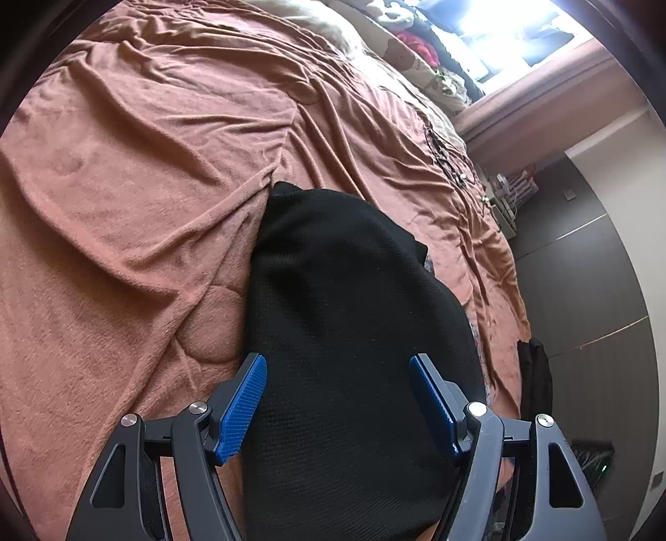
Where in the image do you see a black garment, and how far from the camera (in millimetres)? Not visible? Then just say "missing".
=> [535, 375], 438 mm
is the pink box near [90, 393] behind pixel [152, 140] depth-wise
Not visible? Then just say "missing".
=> missing
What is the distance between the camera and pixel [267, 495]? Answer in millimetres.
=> 101 mm
